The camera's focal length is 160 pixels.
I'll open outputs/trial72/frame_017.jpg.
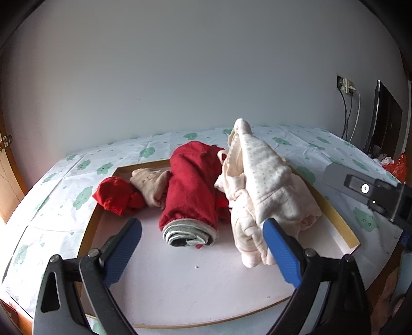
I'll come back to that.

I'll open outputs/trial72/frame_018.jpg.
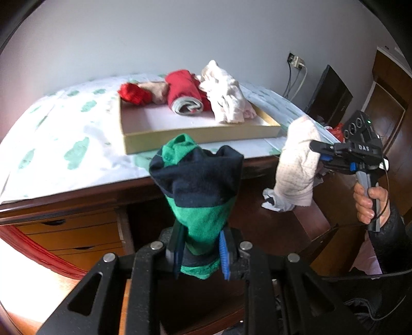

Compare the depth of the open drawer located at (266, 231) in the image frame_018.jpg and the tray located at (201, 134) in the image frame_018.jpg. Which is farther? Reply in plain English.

Probably the open drawer.

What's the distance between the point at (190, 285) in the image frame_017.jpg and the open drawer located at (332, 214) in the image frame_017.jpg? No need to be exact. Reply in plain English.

Roughly 187 millimetres in a straight line.

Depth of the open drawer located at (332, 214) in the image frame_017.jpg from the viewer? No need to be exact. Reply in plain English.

Approximately 146 millimetres.

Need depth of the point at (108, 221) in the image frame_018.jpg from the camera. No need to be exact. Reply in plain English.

Depth: 253 millimetres.

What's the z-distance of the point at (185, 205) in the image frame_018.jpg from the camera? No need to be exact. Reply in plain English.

89 millimetres.

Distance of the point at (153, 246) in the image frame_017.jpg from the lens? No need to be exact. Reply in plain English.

It's about 161 millimetres away.

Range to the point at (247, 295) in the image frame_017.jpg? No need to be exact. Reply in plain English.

107 millimetres or so.

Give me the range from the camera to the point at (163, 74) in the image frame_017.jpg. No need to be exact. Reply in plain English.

It's roughly 422 millimetres from the lens.

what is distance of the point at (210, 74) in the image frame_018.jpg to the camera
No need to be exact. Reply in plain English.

Looks like 284 millimetres.

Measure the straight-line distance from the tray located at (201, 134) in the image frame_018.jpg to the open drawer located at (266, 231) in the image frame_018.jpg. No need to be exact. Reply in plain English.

Close to 251 millimetres.

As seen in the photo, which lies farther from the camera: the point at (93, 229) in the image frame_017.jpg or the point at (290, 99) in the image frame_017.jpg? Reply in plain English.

The point at (290, 99) in the image frame_017.jpg is more distant.

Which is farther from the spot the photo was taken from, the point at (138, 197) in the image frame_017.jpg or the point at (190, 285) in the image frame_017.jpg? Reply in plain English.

Looks like the point at (138, 197) in the image frame_017.jpg.

